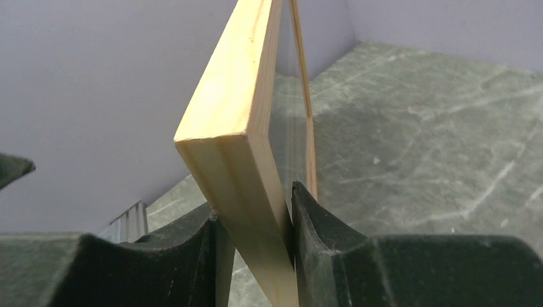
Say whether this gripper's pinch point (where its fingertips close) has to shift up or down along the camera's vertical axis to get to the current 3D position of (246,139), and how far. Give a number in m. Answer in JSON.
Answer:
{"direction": "up", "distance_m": 0.022}

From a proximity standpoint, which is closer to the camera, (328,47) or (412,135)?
(412,135)

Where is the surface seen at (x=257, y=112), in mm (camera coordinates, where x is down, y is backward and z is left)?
(-12, -87, 6)

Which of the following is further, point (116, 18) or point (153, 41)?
point (153, 41)

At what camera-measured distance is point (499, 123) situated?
39.3 cm

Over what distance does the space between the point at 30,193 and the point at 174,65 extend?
404mm

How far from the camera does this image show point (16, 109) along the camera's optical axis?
0.50 meters

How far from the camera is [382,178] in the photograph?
1.380 feet

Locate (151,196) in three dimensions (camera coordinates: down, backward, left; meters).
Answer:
(0.112, -0.698, 0.315)

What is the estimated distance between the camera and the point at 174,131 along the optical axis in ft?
2.13

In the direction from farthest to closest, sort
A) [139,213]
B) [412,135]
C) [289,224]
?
1. [139,213]
2. [412,135]
3. [289,224]

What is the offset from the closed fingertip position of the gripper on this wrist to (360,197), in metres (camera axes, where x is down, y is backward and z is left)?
(0.048, -0.263, -0.131)

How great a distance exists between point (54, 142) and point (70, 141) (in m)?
0.03

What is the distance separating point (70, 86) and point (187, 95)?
0.719 ft

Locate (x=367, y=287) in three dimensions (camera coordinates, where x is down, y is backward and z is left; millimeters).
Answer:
(17, -35, -12)

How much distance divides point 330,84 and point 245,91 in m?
0.61

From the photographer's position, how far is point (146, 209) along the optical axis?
664 millimetres

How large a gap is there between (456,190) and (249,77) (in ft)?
1.21

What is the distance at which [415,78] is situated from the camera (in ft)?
1.75

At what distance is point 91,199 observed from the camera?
0.64 metres

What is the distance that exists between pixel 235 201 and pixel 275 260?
0.04 m

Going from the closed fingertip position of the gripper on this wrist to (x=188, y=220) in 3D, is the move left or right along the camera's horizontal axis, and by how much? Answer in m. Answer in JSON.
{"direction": "left", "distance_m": 0.022}

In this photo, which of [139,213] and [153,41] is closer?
[153,41]

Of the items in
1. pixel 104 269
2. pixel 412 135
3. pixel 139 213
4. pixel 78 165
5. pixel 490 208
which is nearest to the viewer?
pixel 104 269

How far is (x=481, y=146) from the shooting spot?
0.38 m

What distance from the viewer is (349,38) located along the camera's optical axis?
29.43 inches

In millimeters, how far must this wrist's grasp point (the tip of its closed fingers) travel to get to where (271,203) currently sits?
57
